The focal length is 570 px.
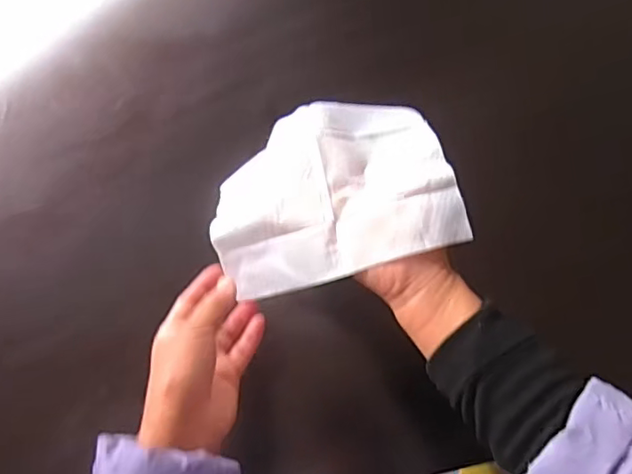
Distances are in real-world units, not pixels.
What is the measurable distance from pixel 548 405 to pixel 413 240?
13.5cm

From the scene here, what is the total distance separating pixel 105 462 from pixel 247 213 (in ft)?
0.627

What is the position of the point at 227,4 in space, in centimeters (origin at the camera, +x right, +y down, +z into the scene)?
(-11.0, -28.9, 68.8)

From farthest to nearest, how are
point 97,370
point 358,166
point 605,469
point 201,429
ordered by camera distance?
point 97,370 > point 358,166 > point 201,429 > point 605,469

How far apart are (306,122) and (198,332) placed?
188mm

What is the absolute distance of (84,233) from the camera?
0.621 metres

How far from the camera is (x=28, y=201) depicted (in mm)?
625

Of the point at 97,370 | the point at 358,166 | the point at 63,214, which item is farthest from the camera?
the point at 63,214

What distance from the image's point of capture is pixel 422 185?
1.369ft

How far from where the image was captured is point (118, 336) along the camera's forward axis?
58.0cm

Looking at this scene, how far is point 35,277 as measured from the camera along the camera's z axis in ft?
1.962

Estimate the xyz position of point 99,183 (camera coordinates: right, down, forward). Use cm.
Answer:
(-23.9, -6.0, 63.4)

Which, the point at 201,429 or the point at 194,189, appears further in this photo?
the point at 194,189

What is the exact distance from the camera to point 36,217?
62.1 centimetres

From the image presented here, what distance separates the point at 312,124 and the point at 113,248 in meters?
0.287

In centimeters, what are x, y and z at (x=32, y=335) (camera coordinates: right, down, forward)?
(-27.7, 9.5, 57.4)

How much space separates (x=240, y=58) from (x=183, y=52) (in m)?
0.073

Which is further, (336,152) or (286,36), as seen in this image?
(286,36)

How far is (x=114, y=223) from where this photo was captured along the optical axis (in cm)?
62.6

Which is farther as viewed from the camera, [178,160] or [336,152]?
[178,160]

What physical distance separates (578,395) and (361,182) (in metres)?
0.205

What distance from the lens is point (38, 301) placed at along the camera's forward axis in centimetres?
58.8

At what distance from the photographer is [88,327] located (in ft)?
1.916
